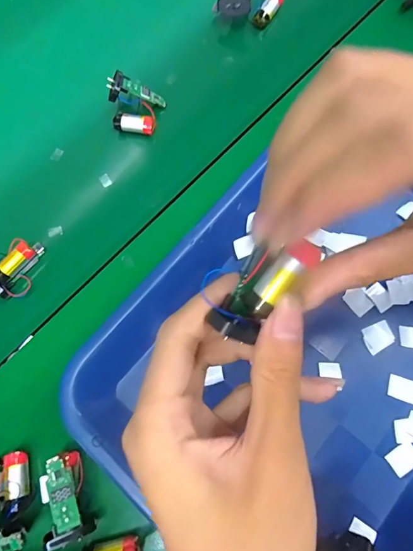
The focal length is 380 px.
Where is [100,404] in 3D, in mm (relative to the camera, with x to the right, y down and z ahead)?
(-75, 91, 268)

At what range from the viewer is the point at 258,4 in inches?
14.47

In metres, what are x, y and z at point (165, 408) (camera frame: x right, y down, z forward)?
(-0.015, 0.049, 0.143)

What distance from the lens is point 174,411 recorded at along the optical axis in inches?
5.66

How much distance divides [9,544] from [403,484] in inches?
9.80

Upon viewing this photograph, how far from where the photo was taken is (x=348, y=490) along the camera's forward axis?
259 mm

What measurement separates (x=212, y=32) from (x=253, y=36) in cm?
4.4

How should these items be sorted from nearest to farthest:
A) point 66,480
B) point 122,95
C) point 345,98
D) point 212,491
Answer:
point 345,98 → point 212,491 → point 66,480 → point 122,95

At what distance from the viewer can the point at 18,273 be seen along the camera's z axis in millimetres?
315

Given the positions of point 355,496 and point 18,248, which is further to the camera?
point 18,248

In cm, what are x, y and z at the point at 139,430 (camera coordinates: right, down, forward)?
(-2.5, 5.7, 14.2)

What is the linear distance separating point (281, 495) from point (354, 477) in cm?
15.6

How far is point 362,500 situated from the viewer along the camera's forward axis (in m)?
0.257

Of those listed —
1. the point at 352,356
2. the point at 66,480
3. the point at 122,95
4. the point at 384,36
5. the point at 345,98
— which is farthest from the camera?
the point at 384,36

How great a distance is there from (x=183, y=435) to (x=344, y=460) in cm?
17.5

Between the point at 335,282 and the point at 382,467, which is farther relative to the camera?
the point at 382,467

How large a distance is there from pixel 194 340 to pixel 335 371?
6.34 inches

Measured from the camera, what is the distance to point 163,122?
1.229 ft

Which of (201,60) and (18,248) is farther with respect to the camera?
(201,60)

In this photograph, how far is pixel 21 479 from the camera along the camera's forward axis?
0.859ft

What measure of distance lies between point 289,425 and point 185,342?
5.0 cm

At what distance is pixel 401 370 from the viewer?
276 millimetres

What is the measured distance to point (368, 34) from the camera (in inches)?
14.58
